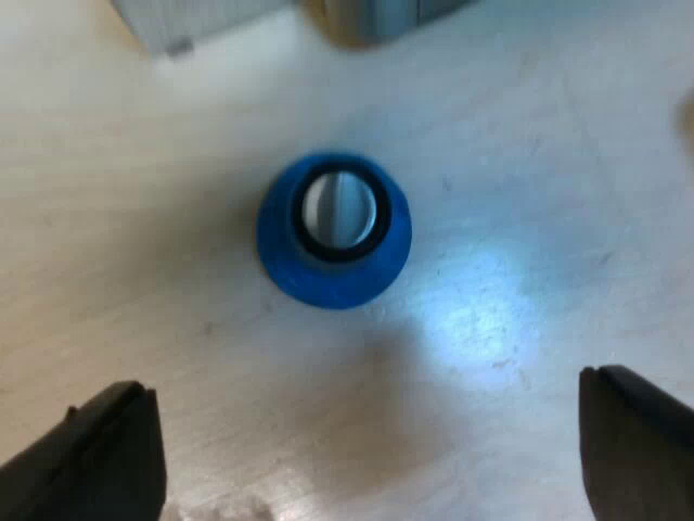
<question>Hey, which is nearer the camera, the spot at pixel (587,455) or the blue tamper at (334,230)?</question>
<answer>spot at pixel (587,455)</answer>
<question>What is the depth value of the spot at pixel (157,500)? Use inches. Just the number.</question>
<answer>4.6</answer>
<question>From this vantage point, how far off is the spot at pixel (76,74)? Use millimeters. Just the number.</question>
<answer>215</answer>
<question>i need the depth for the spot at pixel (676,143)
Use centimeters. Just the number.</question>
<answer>22.9</answer>
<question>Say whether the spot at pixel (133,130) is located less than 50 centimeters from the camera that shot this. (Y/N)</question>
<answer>Y</answer>
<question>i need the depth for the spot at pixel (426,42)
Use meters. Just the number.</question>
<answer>0.222</answer>
